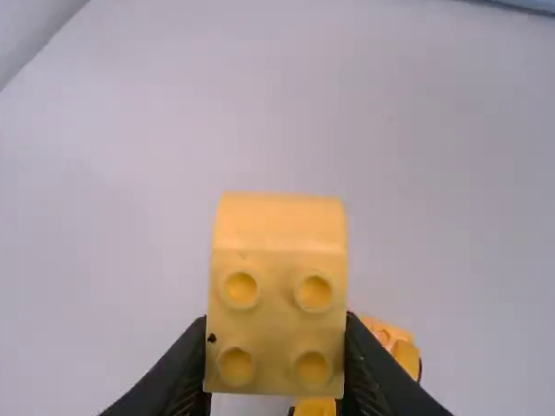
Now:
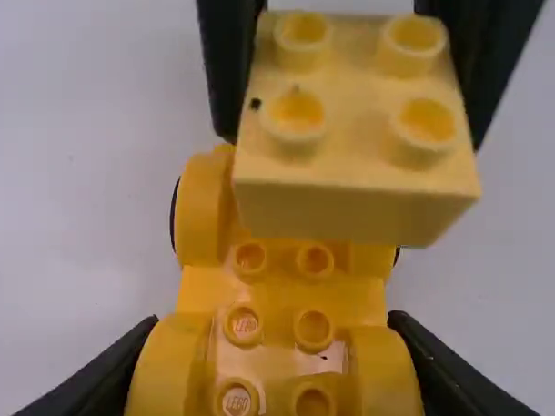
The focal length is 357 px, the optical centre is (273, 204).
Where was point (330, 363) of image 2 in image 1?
out of view
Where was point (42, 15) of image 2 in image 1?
[234, 130]
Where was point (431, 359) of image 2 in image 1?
on the gripper
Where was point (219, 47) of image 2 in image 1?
moved
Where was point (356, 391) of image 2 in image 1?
out of view
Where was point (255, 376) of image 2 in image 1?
out of view
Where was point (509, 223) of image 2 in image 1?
[490, 396]
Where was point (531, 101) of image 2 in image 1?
[544, 314]
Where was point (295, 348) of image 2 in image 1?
out of view
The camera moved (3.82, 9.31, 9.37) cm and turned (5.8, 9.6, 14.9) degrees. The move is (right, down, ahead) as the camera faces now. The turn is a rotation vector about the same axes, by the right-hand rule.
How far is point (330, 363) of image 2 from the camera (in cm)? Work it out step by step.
In image 1: out of view, so can't triangulate
Depth ≈ 7.7 cm
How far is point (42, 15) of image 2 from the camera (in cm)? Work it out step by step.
In image 1: (234, 130)
Lens distortion: small
Without the rotation = (234, 130) rotated by (-5.8, -9.6, -14.9) degrees = (160, 185)
Parallax in y = 185 − 15 = 170 px
Pixels from centre = 185 − 204 = -19 px
Depth = (focal length × move down − pixels from centre × move ahead) / parallax = (357 × 9.31 − (-19) × 9.37) / 170 = (3323.67 − (-178.03)) / 170 = 3501.7 / 170 = 20.6 cm
